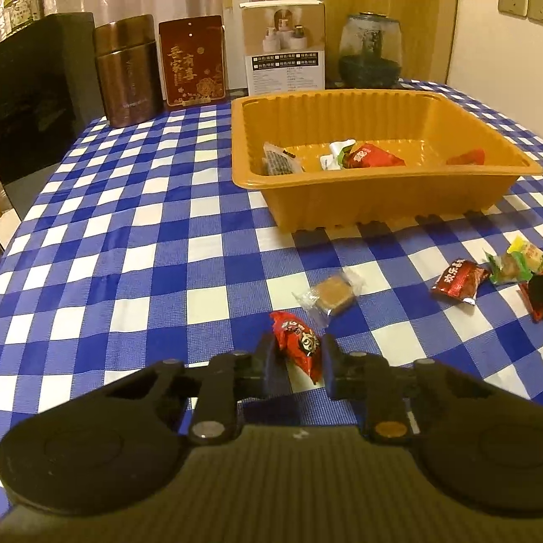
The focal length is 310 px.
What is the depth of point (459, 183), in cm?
22.4
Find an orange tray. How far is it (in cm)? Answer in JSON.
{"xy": [425, 129], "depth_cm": 36.7}
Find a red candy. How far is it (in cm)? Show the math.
Position in the image: (295, 338)
Edge pixels: (287, 354), (311, 329)
Size in pixels = √((311 - 287)² + (354 - 329)²) = 35 px
Real size ≈ 1.7 cm
Distance from the camera = focal length × real size / size in pixels = 310 × 1.7 / 35 = 15.1 cm
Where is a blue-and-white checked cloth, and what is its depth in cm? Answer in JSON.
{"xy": [140, 257], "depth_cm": 22.5}
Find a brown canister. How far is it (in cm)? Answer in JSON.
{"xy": [125, 52], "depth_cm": 35.6}
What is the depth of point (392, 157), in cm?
28.4
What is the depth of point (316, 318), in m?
0.190
